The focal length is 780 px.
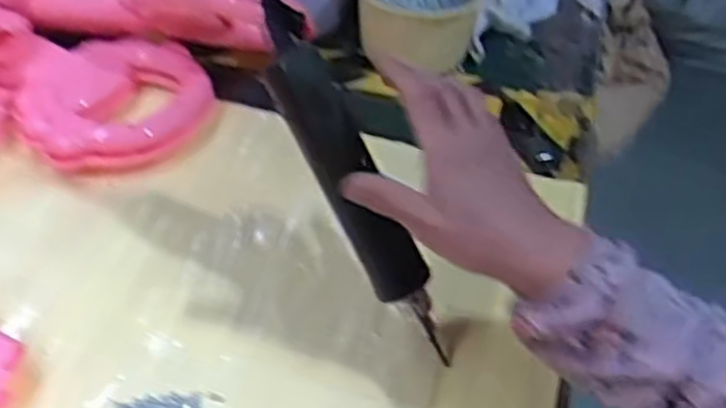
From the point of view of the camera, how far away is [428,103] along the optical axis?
18.62 inches

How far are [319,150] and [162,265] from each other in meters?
0.179

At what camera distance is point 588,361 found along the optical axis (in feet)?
1.504

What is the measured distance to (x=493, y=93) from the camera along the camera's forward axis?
786 mm

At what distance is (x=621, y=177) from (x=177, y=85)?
1.329 m

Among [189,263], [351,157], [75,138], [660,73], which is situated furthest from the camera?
[660,73]

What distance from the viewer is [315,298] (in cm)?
60.3

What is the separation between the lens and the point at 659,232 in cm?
180.9

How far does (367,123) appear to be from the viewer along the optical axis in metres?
0.731

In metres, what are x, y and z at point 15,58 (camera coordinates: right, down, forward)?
(-0.322, -0.134, 0.718)

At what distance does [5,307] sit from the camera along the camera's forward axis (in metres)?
0.584

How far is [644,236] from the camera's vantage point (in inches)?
70.88

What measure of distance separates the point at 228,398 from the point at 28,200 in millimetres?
260

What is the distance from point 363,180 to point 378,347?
0.562ft

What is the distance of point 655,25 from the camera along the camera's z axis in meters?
1.917

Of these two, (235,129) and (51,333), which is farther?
(235,129)

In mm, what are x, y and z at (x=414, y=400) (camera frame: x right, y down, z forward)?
(36, 137, 544)

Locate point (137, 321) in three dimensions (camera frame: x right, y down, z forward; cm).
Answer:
(-16.6, 8.6, 57.2)

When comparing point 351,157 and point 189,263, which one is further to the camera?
point 189,263

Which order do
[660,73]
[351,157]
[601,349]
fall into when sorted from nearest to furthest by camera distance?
[601,349] < [351,157] < [660,73]

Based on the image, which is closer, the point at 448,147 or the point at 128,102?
the point at 448,147

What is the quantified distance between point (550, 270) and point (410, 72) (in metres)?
0.145
